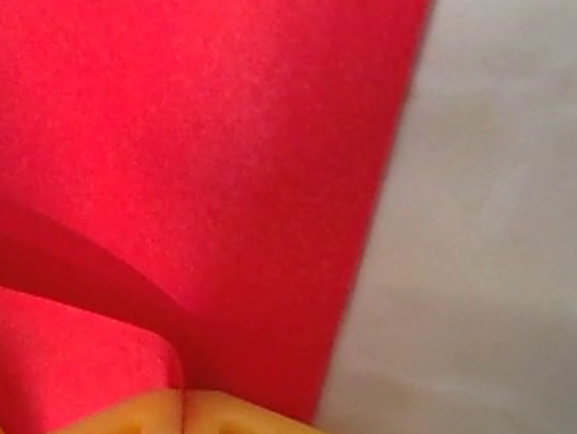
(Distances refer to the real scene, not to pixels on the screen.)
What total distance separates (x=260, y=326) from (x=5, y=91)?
4.0 centimetres

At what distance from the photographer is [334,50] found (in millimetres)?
72

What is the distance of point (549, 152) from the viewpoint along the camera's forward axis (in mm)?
68

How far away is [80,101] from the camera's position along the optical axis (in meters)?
0.09

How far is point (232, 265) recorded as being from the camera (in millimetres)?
86

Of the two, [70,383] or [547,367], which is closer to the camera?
[547,367]

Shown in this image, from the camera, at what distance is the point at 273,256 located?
83 millimetres

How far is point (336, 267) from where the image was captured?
80 millimetres

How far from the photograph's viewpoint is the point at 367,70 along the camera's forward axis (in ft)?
0.24

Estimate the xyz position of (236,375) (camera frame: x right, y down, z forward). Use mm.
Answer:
(-6, 17, 91)

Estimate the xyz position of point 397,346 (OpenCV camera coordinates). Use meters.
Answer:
(0.010, 0.012, 0.081)

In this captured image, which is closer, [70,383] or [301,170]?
[301,170]

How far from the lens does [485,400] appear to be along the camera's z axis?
79 mm

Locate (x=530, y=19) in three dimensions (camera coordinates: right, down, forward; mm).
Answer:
(19, -16, 65)

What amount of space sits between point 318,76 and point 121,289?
0.119 ft

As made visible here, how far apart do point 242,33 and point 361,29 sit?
1.2 centimetres

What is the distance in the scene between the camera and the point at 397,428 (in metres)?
0.08

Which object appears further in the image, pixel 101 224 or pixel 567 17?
pixel 101 224

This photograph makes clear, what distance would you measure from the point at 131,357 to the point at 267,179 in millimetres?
30
